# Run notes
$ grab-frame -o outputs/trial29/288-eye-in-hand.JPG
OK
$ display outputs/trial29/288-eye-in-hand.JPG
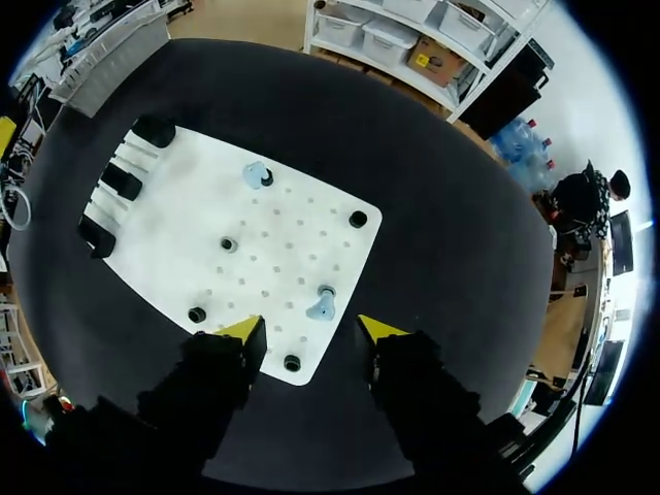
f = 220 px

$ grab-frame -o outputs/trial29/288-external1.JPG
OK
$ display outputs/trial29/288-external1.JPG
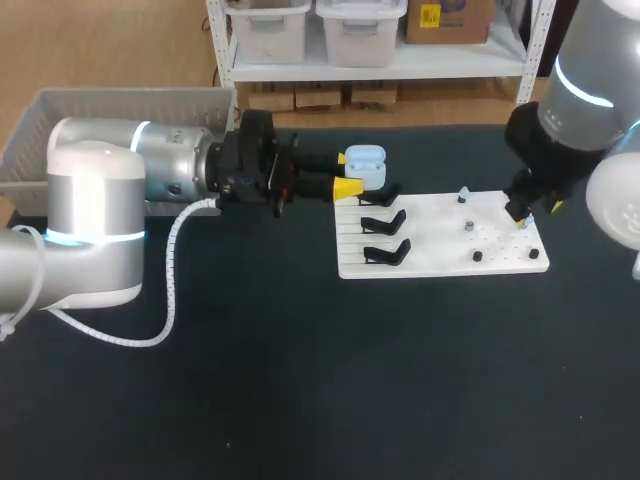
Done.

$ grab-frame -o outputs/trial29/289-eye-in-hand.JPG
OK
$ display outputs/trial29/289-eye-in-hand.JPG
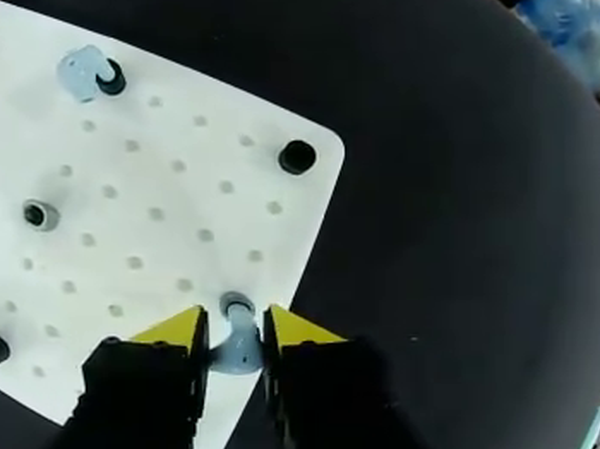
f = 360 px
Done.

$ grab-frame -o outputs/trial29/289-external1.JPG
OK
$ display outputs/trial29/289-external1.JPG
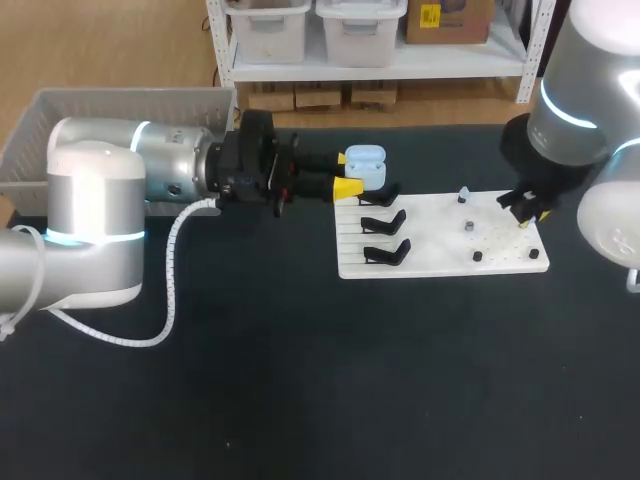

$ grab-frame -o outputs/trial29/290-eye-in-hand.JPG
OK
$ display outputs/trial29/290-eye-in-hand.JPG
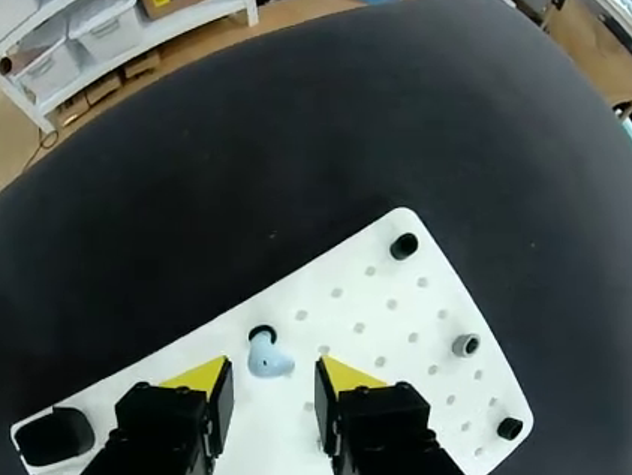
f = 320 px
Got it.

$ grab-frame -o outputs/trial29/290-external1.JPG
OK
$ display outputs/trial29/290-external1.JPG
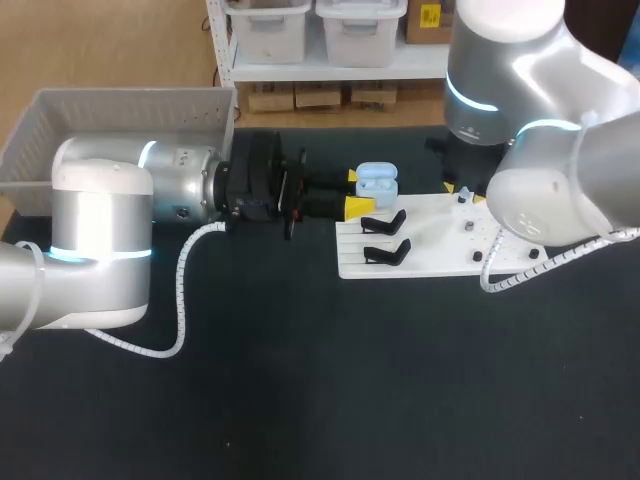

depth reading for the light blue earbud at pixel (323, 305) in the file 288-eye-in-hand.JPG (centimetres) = 12.9
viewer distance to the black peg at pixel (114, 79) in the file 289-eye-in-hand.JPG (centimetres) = 11.3
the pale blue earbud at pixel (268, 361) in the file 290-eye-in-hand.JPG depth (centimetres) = 10.9
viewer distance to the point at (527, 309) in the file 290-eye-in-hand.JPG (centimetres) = 15.7
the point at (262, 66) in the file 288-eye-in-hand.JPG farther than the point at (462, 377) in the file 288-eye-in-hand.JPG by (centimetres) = 3.9
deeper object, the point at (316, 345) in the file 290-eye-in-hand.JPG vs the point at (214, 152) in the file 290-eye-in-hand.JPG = point at (214, 152) in the file 290-eye-in-hand.JPG
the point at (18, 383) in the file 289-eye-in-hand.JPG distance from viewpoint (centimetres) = 10.3
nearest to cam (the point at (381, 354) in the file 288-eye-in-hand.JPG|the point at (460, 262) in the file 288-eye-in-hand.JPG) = point at (381, 354) in the file 288-eye-in-hand.JPG
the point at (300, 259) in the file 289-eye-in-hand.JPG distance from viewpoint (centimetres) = 14.1
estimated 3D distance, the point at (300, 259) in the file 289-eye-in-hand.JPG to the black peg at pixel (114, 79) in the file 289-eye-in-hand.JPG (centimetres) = 9.9
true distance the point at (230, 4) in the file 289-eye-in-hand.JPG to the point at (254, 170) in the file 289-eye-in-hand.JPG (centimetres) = 8.4
